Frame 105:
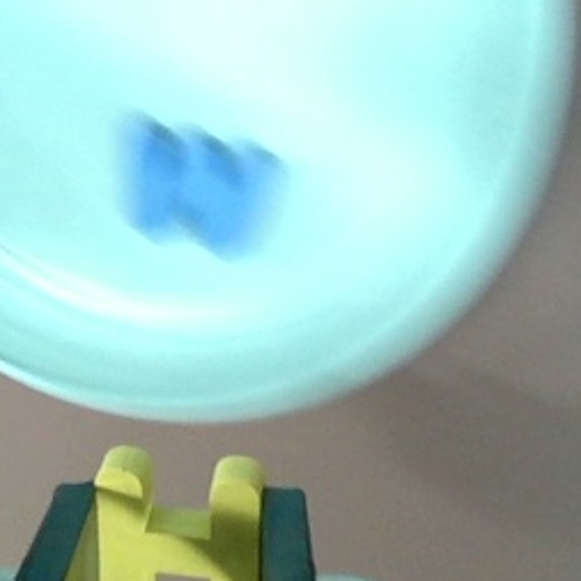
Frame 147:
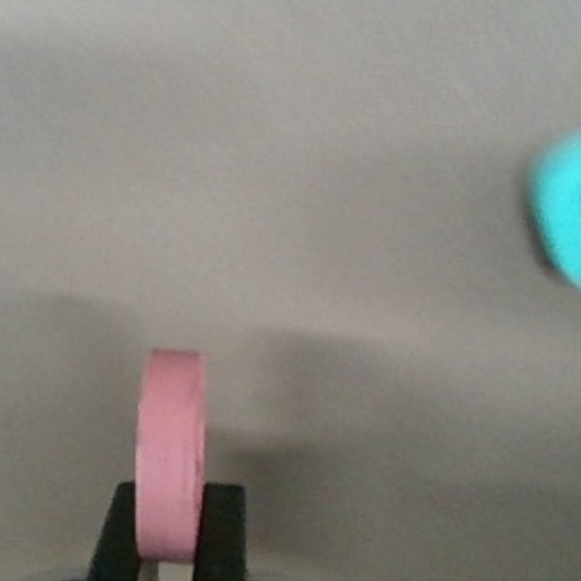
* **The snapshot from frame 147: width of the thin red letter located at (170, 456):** 1 centimetre
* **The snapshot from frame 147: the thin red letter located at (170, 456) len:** 3 centimetres
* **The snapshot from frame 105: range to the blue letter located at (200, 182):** 24 centimetres
